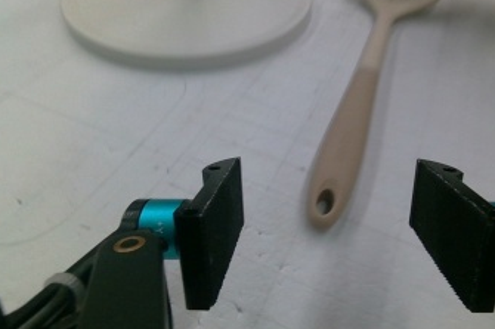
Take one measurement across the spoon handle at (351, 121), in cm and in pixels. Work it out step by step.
Physical size ≈ 2.3 cm
Endpoints: (334, 116), (369, 127)
Size in the image = sqrt((369 - 334)^2 + (127 - 116)^2) = 37 px
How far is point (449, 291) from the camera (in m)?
0.144
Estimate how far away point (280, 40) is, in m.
0.255
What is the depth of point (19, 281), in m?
0.133
